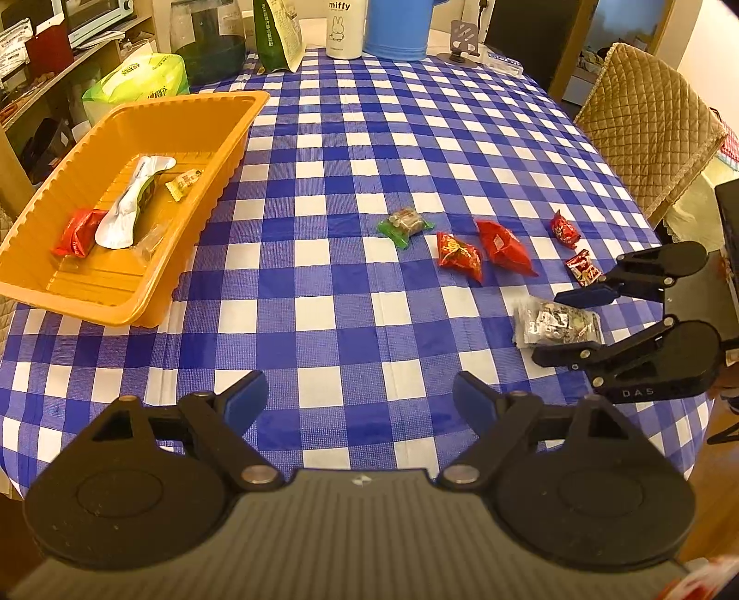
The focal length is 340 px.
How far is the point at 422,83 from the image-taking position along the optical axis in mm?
481

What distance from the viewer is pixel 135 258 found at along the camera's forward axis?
0.254 metres

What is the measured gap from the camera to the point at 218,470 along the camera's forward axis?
6.3cm

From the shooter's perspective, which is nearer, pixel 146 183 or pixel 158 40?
pixel 146 183

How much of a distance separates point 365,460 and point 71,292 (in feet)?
0.945

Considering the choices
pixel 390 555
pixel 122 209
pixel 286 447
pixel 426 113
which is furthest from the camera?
pixel 426 113

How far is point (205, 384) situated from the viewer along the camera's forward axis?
20.7 cm

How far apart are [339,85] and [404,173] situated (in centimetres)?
22.9

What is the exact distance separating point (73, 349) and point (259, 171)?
24.5 centimetres

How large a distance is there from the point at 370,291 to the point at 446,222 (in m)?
0.105

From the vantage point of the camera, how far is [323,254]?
0.897ft

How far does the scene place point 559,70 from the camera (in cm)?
197.0

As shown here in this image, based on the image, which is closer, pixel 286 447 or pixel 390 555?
pixel 390 555

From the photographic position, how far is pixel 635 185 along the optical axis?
2.237 ft

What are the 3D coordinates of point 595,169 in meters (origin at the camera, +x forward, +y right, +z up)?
(0.411, 0.354, 0.186)

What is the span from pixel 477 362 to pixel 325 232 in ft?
0.525

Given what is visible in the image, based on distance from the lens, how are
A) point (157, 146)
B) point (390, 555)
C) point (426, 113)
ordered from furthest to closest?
1. point (426, 113)
2. point (157, 146)
3. point (390, 555)

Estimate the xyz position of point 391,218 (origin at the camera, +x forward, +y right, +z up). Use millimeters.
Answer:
(285, 26, 62)

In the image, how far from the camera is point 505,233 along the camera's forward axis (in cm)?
26.5

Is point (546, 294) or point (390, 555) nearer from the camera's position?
point (390, 555)

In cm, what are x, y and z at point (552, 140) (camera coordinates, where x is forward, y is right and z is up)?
(43.4, 29.3, 23.3)

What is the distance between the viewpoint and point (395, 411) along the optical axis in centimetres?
21.0

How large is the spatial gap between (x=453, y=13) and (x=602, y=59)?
2.576m
